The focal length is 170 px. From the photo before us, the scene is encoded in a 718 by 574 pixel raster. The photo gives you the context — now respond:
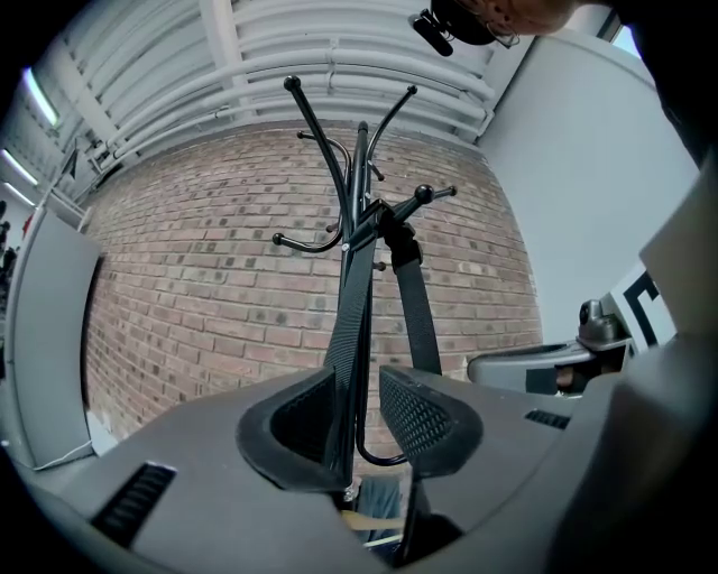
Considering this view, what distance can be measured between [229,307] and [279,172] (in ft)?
2.127

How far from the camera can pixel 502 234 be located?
702 millimetres

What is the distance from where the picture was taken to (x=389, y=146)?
0.817 m

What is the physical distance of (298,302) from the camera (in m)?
0.518

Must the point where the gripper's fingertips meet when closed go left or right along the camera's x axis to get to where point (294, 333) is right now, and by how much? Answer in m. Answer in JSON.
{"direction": "left", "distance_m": 0.201}

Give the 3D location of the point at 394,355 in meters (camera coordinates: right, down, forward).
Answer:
(0.114, 0.222, 0.497)

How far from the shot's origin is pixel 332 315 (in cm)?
51.5

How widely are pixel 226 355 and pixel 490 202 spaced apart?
1.423m

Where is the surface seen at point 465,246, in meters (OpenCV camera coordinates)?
(0.460, -0.167, 0.646)

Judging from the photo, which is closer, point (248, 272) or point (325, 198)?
point (248, 272)

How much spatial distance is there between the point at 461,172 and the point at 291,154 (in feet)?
3.232

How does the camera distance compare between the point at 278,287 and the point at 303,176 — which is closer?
the point at 278,287

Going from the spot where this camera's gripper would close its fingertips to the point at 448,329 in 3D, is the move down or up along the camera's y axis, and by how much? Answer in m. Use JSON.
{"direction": "down", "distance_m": 0.100}

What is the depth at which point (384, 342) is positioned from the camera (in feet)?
1.663

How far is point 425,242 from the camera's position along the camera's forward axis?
2.060ft

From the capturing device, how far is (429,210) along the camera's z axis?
68.3cm

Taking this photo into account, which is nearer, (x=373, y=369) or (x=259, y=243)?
(x=373, y=369)

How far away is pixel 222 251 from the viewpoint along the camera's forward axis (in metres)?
0.541

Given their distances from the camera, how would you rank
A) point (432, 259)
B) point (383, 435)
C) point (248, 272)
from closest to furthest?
1. point (383, 435)
2. point (248, 272)
3. point (432, 259)

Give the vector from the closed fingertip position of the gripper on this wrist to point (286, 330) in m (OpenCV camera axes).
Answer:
(-0.227, 0.086, 0.380)

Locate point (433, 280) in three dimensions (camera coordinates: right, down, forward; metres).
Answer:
(0.276, -0.015, 0.584)

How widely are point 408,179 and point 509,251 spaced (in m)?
0.624

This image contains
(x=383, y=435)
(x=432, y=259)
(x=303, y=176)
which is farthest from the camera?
(x=303, y=176)

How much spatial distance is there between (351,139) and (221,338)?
1159mm

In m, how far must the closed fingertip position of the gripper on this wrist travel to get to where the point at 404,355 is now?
0.448

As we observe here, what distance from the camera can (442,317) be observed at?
0.547m

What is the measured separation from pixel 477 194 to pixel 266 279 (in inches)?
44.24
